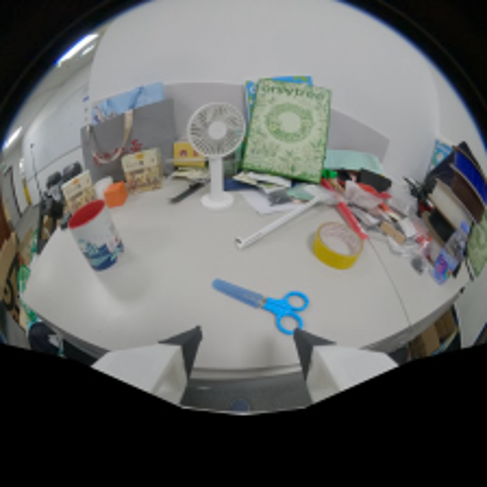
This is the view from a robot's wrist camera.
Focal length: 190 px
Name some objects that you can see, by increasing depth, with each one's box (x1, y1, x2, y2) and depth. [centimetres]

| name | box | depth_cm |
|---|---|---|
| white cup | [67, 200, 124, 272] | 21.0 |
| blue scissors | [213, 278, 309, 335] | 21.8 |
| white desk fan | [187, 102, 246, 211] | 28.7 |
| yellow tape roll | [313, 222, 363, 270] | 32.1 |
| red pen | [322, 178, 367, 239] | 38.3 |
| white pen | [235, 187, 337, 250] | 38.5 |
| orange cube | [104, 183, 128, 207] | 38.6 |
| gray paper bag | [80, 98, 176, 183] | 39.4 |
| beige printed box | [122, 148, 163, 193] | 41.2 |
| black knife | [170, 180, 209, 202] | 45.1 |
| yellow box | [174, 141, 204, 167] | 46.5 |

